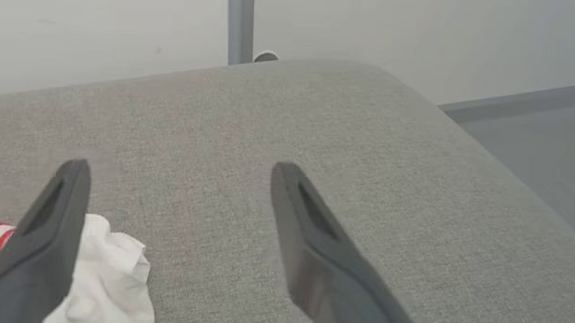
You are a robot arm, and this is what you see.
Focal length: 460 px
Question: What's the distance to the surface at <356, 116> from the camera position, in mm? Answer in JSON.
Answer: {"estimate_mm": 429}

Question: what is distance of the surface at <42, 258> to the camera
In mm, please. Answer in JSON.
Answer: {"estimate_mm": 78}

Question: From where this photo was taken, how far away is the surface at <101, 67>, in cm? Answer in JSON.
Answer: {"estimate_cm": 58.9}

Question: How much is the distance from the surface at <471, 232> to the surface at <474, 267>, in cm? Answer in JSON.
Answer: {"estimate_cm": 2.9}

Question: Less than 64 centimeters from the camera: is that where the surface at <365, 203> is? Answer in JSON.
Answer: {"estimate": true}

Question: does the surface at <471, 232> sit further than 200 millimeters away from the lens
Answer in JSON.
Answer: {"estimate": true}

